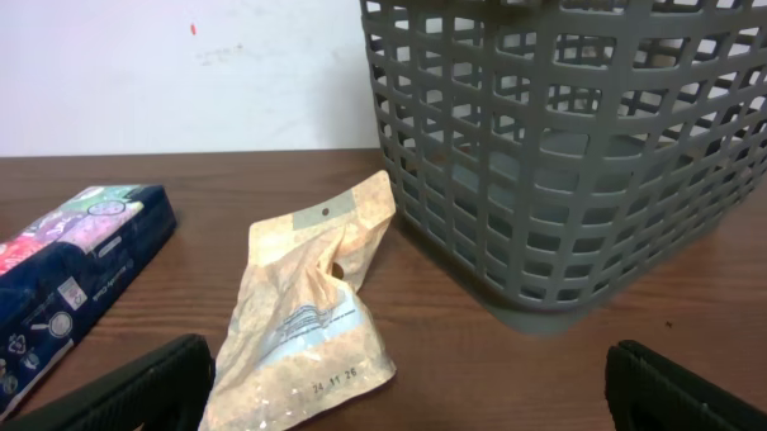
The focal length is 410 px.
If the image is split into two equal columns numbered 0 and 1 from the left, which holds the blue tissue pack, column 0 or column 1?
Answer:
column 0
If this shot were displayed unmirrored, unlike a selfie preview, is the beige pouch on the right or left of the blue tissue pack?
Answer:
right
Nudging the beige pouch sideways with fingers on its left side in the camera's view: toward the gripper or away from the gripper?
Answer:
toward the gripper
